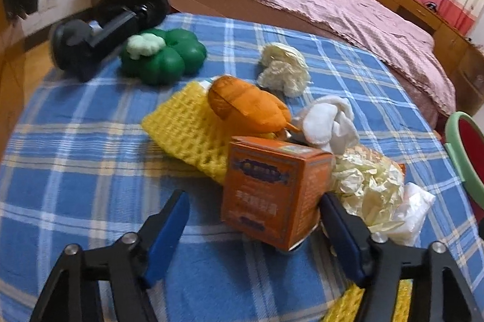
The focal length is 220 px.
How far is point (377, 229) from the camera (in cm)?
11.8
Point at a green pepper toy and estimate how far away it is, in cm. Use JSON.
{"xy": [165, 56], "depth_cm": 19.2}
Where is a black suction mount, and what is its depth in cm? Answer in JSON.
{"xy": [103, 31], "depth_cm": 17.8}
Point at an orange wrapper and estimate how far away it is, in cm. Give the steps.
Position in the image: (248, 103)
Opposite edges: (208, 90), (284, 128)
Apparent size = sqrt((284 - 208)^2 + (128 - 90)^2) = 85 px
True size: about 5.5 cm
Distance from the camera = focal length * true size / apparent size = 220 * 5.5 / 85 = 14.2 cm
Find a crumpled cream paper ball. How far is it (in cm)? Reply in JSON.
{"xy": [367, 186], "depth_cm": 12.6}
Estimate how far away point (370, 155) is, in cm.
17.9
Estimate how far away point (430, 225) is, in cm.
16.7
